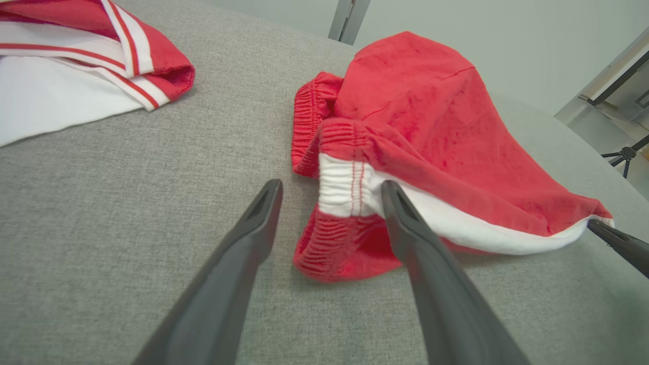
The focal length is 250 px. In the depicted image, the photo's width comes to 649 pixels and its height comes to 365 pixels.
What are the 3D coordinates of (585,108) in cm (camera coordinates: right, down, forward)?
(298.8, -77.4, 269.1)

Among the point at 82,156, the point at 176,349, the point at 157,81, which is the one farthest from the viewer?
the point at 157,81

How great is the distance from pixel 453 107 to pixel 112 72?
25.9 centimetres

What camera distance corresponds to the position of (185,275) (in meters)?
0.119

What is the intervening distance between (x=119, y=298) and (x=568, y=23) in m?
1.155

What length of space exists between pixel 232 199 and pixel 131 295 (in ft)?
0.213

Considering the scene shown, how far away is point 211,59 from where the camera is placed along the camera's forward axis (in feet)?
0.743

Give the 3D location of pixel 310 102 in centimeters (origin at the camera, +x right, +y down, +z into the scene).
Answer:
(-1.1, -5.6, 18.6)

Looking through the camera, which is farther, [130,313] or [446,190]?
[446,190]

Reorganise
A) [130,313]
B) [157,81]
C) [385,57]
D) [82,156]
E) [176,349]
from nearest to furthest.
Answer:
1. [176,349]
2. [130,313]
3. [82,156]
4. [157,81]
5. [385,57]

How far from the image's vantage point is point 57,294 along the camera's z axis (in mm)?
99

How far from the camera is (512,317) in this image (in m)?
0.167

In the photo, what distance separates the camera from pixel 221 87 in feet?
0.668

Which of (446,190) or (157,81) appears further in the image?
(157,81)

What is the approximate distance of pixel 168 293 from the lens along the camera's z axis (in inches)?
4.46

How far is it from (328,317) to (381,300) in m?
0.034

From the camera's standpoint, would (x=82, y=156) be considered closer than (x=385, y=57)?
Yes

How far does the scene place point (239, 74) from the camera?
22.4 cm

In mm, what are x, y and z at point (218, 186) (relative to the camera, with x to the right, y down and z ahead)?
(-65, 6, 150)

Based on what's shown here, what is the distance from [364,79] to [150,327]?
205 millimetres

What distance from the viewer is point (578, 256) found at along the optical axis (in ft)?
0.742

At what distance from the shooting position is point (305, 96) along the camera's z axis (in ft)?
0.623

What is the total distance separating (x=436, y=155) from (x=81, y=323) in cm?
23.4
